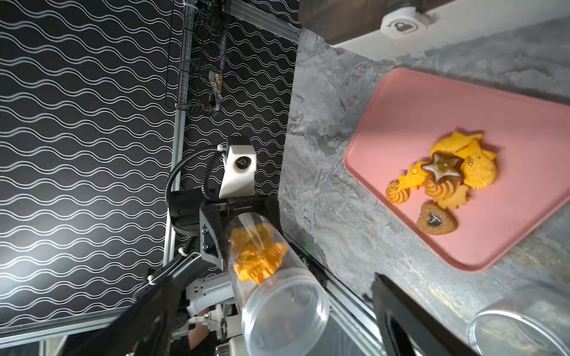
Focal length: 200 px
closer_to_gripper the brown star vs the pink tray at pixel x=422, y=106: The brown star.
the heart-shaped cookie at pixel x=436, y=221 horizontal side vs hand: Right.
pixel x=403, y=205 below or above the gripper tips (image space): Above.
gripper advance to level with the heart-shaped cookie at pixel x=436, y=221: 7 inches.
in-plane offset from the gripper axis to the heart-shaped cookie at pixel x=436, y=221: Right: 10 inches and down: 4 inches.
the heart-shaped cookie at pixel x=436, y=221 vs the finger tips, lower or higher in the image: Higher.
